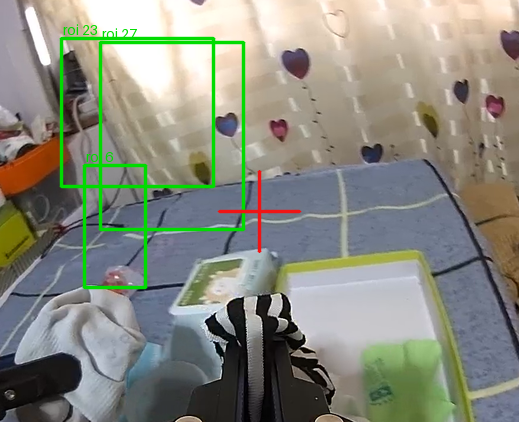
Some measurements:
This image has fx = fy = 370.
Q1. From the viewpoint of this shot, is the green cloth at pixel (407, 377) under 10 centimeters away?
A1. nope

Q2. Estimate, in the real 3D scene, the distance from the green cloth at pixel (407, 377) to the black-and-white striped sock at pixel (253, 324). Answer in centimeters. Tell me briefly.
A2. Around 20.4 centimeters, point to point.

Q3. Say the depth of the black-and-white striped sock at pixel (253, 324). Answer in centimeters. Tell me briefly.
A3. Its depth is about 11.0 centimeters.

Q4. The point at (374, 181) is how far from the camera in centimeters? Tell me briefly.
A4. About 59.2 centimeters from the camera.

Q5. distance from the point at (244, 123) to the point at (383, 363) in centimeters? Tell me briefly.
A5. That's roughly 53.6 centimeters.

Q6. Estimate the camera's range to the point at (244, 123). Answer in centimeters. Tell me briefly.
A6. Approximately 70.0 centimeters.

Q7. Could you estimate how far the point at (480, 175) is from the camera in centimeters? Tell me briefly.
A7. About 67.9 centimeters.

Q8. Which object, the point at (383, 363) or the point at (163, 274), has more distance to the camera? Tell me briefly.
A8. Farther: the point at (163, 274)

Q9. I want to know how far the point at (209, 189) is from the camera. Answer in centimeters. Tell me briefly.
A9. Roughly 73.2 centimeters.

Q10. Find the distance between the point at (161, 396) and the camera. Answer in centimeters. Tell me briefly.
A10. 24.7 centimeters from the camera.

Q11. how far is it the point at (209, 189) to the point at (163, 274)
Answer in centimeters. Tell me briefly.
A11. 27.0 centimeters or so.

